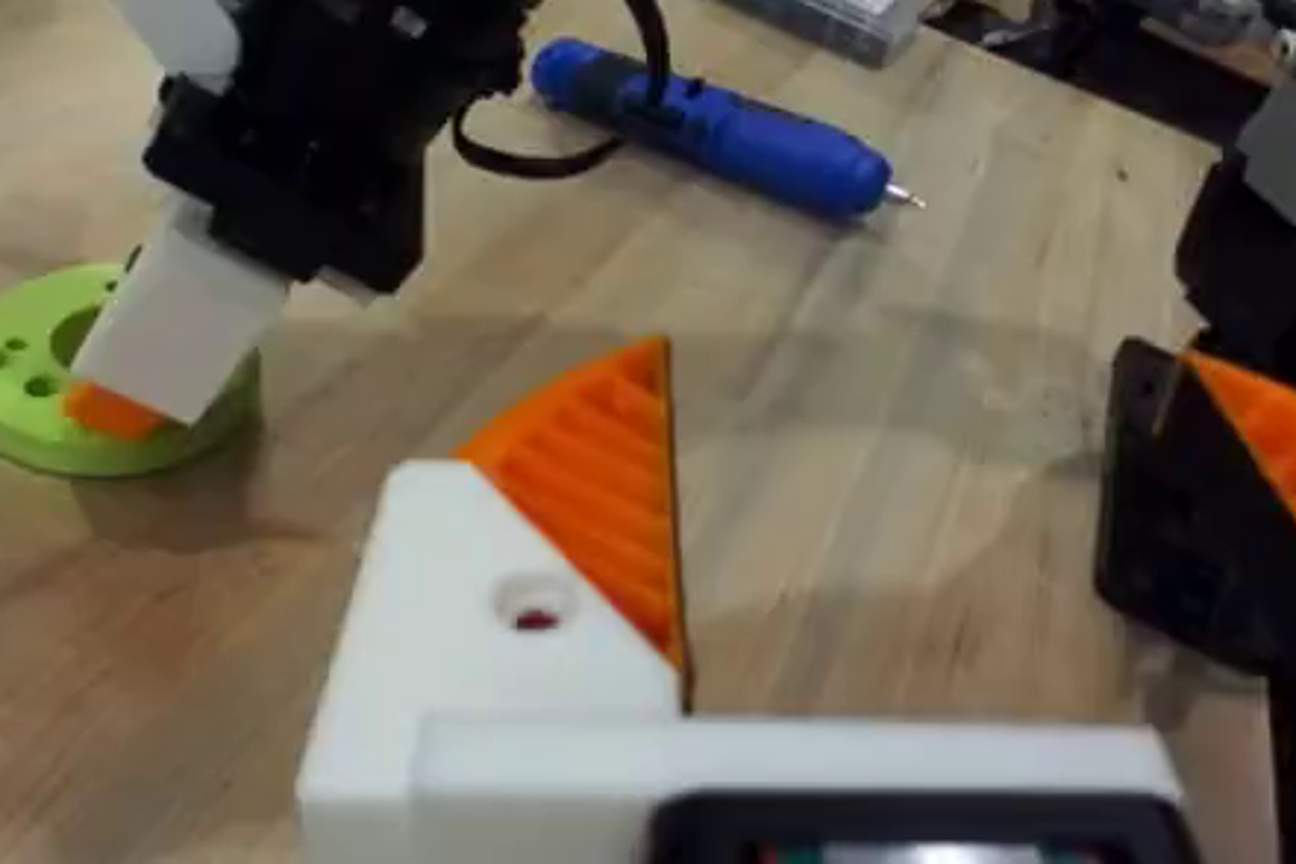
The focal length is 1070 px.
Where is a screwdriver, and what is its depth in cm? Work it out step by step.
Pixel: (730, 133)
Opposite edges: (714, 172), (741, 98)
Span in the image = √((741 - 714)² + (172 - 98)²) = 79 px
Physical span ≈ 4.2 cm
Distance = focal length · physical span / span in the image = 1070 · 4.2 / 79 = 56.9 cm
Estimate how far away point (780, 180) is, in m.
0.574
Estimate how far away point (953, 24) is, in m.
1.545
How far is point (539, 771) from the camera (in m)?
0.088
